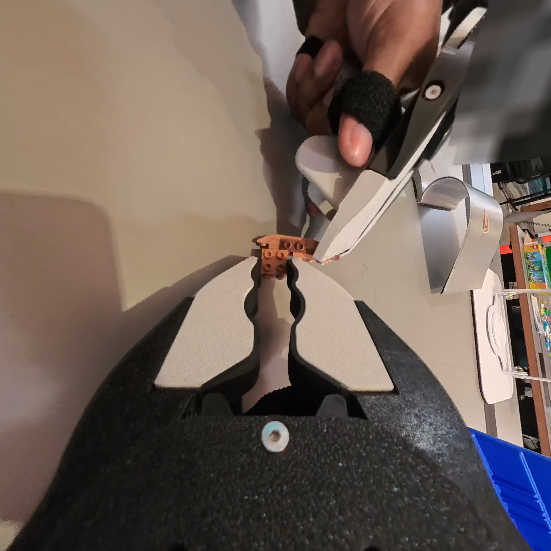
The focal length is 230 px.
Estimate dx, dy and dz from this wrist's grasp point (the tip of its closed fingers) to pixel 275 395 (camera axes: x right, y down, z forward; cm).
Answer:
(0.0, 8.6, 0.5)

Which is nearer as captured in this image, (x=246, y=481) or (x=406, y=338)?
(x=246, y=481)

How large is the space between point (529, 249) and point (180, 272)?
1.89 metres

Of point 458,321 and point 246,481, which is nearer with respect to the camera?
point 246,481

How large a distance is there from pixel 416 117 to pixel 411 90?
0.04 m

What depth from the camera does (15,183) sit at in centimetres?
9.5

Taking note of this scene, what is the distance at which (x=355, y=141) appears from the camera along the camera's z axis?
0.378 ft

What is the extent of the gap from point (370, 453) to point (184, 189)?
0.14m

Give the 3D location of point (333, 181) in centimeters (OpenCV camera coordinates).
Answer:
(3.3, -5.3, 13.1)

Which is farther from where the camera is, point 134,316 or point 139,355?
point 134,316

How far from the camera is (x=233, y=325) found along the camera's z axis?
82 mm

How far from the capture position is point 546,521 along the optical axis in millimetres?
185

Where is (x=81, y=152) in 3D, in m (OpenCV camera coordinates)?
(-0.091, -0.058, 0.108)

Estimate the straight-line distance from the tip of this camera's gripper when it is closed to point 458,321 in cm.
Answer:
33.1

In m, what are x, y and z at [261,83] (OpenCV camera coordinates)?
(-0.011, -0.148, 0.178)

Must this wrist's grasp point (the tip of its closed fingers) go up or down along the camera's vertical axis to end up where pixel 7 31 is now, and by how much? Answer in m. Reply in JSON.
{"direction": "up", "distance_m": 0.096}

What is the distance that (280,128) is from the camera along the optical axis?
184 mm

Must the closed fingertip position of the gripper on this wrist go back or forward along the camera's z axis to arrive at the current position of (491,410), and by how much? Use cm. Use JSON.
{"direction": "forward", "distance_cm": 21.5}

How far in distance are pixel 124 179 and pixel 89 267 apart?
47mm

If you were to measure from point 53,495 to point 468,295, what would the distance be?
0.48 m

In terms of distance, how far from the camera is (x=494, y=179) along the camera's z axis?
10.607 ft

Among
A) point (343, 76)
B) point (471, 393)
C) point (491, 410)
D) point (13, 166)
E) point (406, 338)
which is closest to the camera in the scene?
point (13, 166)

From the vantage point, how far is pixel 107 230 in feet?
0.36

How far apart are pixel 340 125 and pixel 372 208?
0.04m

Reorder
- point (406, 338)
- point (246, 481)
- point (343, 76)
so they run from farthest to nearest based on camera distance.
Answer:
point (406, 338) → point (343, 76) → point (246, 481)

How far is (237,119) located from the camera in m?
0.16

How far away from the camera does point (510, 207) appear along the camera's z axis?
422.4cm
